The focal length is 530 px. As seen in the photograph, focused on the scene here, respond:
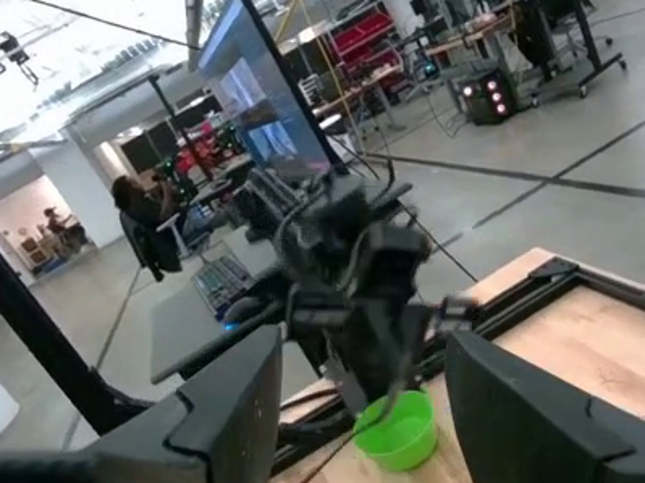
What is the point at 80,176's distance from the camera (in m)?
5.285

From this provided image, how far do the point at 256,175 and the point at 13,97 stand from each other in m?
5.156

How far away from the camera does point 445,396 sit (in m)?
0.777

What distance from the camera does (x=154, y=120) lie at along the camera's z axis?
531.5 centimetres

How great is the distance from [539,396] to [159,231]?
467.9 cm

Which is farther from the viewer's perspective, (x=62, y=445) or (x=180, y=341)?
(x=62, y=445)

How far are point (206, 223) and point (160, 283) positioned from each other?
35.09 inches

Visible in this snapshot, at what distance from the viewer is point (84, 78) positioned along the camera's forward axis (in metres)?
4.992

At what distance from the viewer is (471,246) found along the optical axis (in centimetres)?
329.7

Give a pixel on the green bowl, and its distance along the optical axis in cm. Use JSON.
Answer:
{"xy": [396, 430], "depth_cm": 74.3}

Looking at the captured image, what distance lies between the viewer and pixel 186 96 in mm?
5335

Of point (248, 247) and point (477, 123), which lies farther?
point (477, 123)

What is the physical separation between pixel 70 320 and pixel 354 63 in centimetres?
383.5

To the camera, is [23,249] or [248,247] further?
[23,249]

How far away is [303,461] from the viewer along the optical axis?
31.48 inches

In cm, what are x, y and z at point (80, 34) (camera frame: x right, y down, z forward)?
(-226.8, -193.1, 490.4)

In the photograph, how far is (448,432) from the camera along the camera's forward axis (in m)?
0.708

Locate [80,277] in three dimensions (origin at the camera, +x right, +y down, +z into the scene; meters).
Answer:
(-2.595, 0.382, 5.538)
